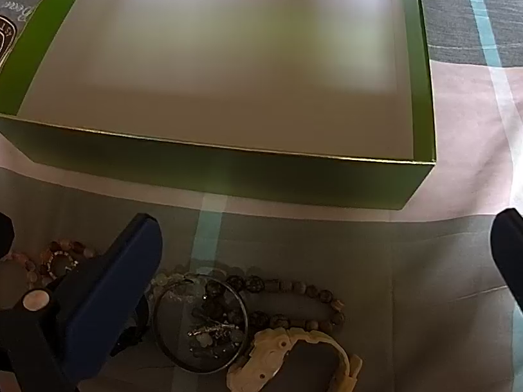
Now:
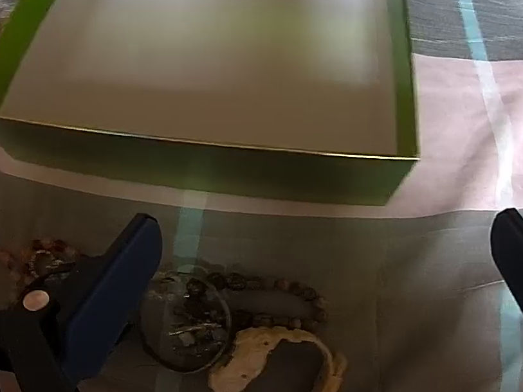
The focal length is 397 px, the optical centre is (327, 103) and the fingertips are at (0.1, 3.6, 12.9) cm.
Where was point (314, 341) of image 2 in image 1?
[330, 342]
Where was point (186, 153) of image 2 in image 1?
[205, 157]
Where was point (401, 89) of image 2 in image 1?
[417, 95]
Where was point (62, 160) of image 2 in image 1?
[81, 163]
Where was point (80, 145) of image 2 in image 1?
[98, 148]
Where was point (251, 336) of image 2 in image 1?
[268, 337]
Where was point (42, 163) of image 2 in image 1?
[60, 166]
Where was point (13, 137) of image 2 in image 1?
[31, 140]
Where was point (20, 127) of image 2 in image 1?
[39, 130]
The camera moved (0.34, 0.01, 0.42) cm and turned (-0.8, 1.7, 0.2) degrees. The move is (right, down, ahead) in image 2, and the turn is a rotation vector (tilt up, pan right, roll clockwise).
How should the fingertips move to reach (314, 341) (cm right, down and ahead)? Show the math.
Same point in image 1: (330, 342)
Lens distortion: too large to triangulate
Depth ≈ 17.5 cm
Right of the camera ≈ -0.7 cm
Down from the camera ≈ 12.1 cm
From the fingertips = (right, down, depth) - fingertips = (-0.7, 12.1, 17.5) - (0.1, 3.6, 12.9) = (-0.8, 8.5, 4.6) cm
Between the fingers? no
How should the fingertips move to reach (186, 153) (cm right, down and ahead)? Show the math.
Same point in image 1: (205, 157)
Lens distortion: small
With the camera's turn undone = (205, 157) rotated by (0.8, -1.7, -0.2) degrees = (192, 152)
Disparity in x = 192 - 186 = 6 px, too small to triangulate
Depth ≈ 18.6 cm
Right of the camera ≈ -6.9 cm
Down from the camera ≈ 2.5 cm
From the fingertips = (right, down, depth) - fingertips = (-6.9, 2.5, 18.6) - (0.1, 3.6, 12.9) = (-7.0, -1.1, 5.7) cm
Between the fingers? no
